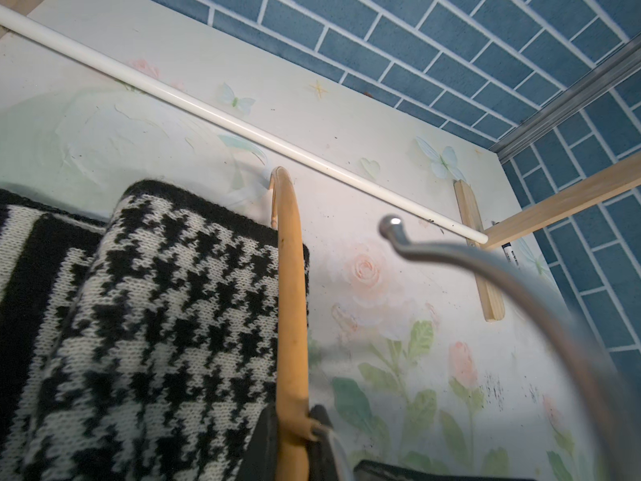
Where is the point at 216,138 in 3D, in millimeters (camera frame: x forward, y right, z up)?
(274, -108, 98)

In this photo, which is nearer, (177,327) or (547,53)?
(177,327)

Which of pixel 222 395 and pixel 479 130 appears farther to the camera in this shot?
pixel 479 130

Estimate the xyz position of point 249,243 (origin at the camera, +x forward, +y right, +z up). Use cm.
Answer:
(18.9, -5.2, -0.3)

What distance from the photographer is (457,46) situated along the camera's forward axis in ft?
1.551

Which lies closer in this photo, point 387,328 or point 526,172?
point 387,328

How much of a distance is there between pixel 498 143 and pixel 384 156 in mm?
403

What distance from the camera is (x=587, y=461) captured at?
0.360 meters

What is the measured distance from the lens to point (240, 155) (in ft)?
0.921

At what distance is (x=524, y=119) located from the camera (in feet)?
2.050

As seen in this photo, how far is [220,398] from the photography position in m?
0.149

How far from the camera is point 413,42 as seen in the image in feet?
1.485

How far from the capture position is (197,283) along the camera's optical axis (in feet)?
0.526

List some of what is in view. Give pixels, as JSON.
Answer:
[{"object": "hanger", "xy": [290, 312]}]

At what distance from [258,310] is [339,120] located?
0.310 metres

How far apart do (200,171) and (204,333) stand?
15.3 cm

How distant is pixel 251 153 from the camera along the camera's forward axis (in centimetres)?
28.9

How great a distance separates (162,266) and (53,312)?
0.212ft
